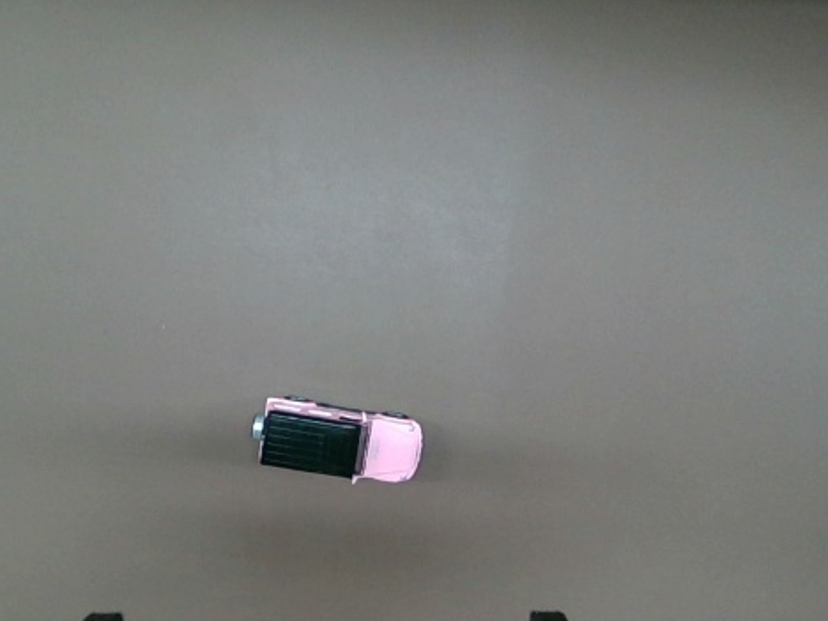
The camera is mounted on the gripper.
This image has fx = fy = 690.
Input: Can I get the width of the pink jeep toy?
Output: around 5.1 centimeters
Input: How long is the pink jeep toy at its longest point?
Output: around 12.9 centimeters
